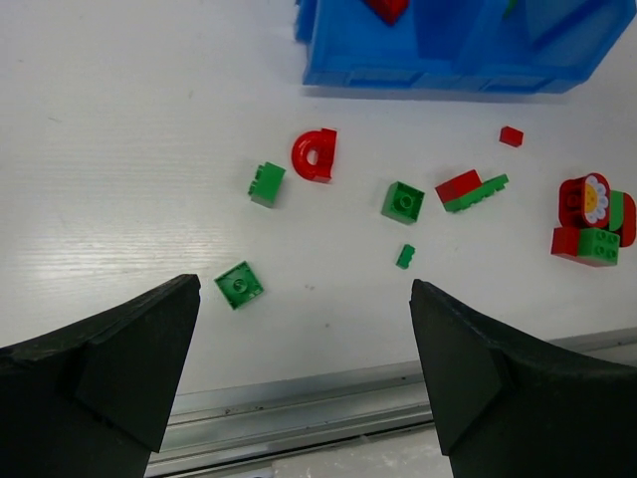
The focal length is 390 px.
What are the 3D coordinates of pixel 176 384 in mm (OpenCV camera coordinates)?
(-47, 47, 129)

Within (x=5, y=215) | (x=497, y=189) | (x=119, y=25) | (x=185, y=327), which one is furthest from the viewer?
(x=497, y=189)

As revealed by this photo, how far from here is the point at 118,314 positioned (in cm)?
10.1

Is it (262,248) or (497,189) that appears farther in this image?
(497,189)

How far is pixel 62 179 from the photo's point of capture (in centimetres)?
32.8

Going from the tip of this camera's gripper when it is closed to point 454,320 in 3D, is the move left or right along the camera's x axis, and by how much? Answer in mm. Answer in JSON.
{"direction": "right", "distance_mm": 41}

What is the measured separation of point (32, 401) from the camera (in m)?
0.064

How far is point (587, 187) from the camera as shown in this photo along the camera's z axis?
1.395 feet

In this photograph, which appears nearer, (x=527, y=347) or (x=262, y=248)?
(x=527, y=347)

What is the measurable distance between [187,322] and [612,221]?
1.566ft

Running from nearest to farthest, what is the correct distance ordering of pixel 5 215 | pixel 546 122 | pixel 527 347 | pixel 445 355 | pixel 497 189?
1. pixel 527 347
2. pixel 445 355
3. pixel 5 215
4. pixel 497 189
5. pixel 546 122

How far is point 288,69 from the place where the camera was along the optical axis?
0.387 meters

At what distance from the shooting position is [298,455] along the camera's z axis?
353mm

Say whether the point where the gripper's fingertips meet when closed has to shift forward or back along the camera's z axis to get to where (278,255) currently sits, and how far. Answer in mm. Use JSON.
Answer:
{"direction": "forward", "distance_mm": 218}

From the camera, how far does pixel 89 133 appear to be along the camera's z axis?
0.337 metres

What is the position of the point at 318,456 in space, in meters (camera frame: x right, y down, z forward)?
(-0.001, 0.196, 0.355)

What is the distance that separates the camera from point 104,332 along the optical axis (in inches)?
3.49

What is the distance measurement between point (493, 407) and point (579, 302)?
0.457 metres

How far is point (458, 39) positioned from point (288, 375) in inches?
13.75

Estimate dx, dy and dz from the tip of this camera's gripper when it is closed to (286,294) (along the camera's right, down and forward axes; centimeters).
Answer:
(-2.4, 3.1, 21.6)

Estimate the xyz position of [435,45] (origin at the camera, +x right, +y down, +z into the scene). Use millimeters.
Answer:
(119, -201, 395)

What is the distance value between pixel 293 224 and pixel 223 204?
0.220ft

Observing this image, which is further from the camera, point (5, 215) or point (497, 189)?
point (497, 189)

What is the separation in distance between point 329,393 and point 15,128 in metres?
0.359

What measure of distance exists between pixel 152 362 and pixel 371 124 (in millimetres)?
349

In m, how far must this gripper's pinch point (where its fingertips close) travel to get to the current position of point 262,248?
0.220

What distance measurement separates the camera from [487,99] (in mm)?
443
